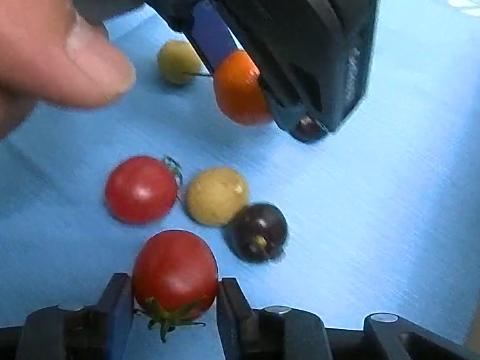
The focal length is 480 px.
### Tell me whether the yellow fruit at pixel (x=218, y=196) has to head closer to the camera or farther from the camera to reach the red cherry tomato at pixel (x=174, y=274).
closer

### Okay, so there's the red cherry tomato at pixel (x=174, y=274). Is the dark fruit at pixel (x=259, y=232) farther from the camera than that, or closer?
farther

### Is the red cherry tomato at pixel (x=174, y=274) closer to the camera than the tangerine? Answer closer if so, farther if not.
closer

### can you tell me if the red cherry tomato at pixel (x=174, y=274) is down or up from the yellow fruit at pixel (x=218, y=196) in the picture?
down

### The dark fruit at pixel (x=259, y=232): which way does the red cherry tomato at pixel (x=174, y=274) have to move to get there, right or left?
right

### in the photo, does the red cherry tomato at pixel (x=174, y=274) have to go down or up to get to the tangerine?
up

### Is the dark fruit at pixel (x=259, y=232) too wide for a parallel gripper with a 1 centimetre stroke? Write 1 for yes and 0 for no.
1

